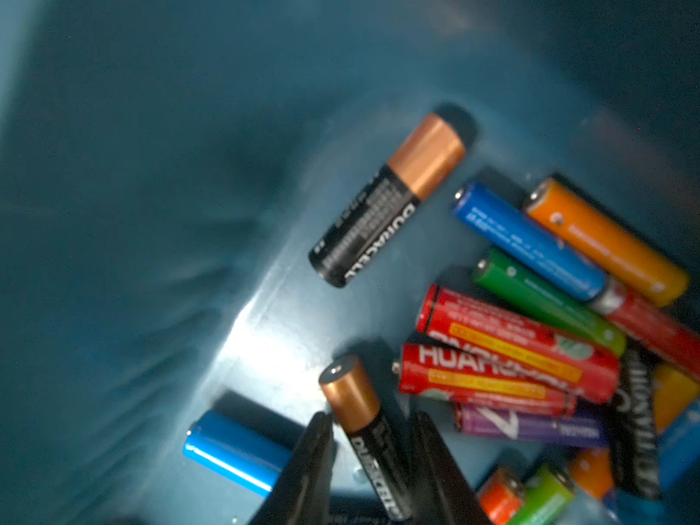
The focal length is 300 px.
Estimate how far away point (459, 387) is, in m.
0.080
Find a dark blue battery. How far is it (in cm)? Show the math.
Location: (481, 208)
Edges: (457, 192), (599, 292)
Span in the image = √((599 − 457)² + (292 − 192)²) = 174 px
Real span ≈ 4.3 cm
Distance = focal length × real span ÷ span in the image = 300 × 4.3 ÷ 174 = 7.4 cm
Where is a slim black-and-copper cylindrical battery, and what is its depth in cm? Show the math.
Location: (343, 379)
Edges: (353, 449), (391, 430)
Span in the image = √((391 − 353)² + (449 − 430)²) = 42 px
Real span ≈ 1.2 cm
Distance = focal length × real span ÷ span in the image = 300 × 1.2 ÷ 42 = 8.6 cm
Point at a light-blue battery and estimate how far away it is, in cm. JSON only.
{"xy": [221, 445], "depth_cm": 9.8}
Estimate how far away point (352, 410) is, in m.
0.085
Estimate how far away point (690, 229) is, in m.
0.076
